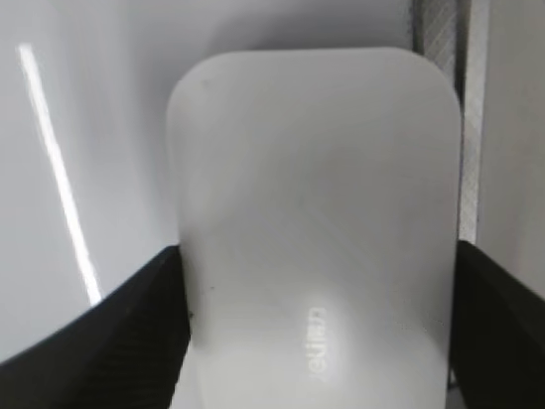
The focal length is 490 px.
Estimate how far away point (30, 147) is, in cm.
14.5
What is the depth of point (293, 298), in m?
0.108
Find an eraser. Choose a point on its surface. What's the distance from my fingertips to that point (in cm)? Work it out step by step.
Where the fingertips would meet: pixel (315, 275), depth ≈ 12.1 cm
Eraser: pixel (315, 241), depth ≈ 10.4 cm
Ahead = object depth - fingertip depth = 10.4 - 12.1 = -1.7 cm
Right of the fingertips ≈ 0.0 cm
Down from the fingertips ≈ -1.1 cm
Straight-line distance = sqrt(ahead^2 + right^2 + down^2) = sqrt((-1.7)^2 + 0.0^2 + (-1.1)^2) = 2.0 cm
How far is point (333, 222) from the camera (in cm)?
10.2
